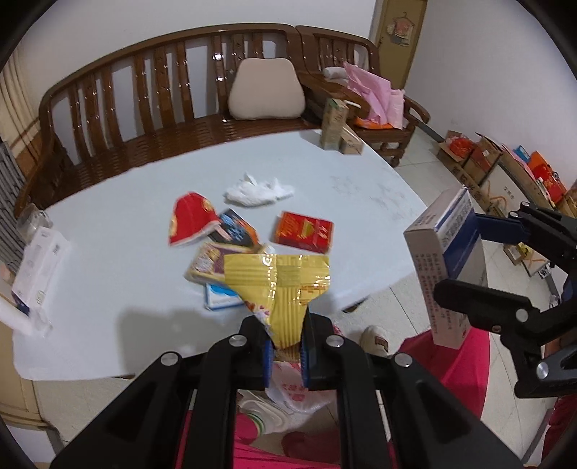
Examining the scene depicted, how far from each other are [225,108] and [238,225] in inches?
43.36

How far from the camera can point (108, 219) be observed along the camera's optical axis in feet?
1.198

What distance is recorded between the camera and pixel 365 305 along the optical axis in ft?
2.825

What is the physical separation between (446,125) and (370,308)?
2.425 m

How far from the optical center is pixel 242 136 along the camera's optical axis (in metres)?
0.980

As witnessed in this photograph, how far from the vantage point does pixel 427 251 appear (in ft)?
0.298

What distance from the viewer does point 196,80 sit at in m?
0.985

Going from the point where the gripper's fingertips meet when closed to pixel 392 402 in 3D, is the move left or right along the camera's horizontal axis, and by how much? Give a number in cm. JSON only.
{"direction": "right", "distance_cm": 3.6}

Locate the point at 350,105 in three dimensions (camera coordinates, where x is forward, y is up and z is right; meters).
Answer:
(0.842, 0.626, 0.292)

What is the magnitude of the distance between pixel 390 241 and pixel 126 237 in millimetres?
509

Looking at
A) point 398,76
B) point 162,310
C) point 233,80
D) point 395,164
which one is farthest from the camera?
point 398,76

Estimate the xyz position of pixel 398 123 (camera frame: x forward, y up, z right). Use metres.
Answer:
(1.117, 0.750, 0.701)

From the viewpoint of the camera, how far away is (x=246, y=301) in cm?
7.9

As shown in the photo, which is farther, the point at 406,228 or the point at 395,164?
the point at 395,164

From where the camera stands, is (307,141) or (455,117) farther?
(455,117)

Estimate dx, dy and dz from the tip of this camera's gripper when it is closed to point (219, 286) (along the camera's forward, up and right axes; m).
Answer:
(0.161, -0.026, -0.093)

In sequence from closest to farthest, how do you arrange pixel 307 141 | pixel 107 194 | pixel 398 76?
1. pixel 107 194
2. pixel 307 141
3. pixel 398 76

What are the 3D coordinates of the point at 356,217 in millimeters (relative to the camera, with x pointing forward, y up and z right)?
(418, 50, 137)

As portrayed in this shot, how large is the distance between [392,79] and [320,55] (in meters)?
1.978

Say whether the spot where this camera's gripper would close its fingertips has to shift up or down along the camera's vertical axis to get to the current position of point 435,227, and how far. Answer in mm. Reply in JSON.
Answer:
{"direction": "up", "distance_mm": 41}

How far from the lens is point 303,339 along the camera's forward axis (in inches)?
3.22

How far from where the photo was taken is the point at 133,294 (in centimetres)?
29.0

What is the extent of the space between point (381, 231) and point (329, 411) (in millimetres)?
659

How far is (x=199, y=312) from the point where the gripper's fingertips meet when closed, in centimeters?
21.4

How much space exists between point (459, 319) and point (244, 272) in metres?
0.116

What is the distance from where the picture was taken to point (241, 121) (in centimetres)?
108.3

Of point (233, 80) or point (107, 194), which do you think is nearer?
point (107, 194)
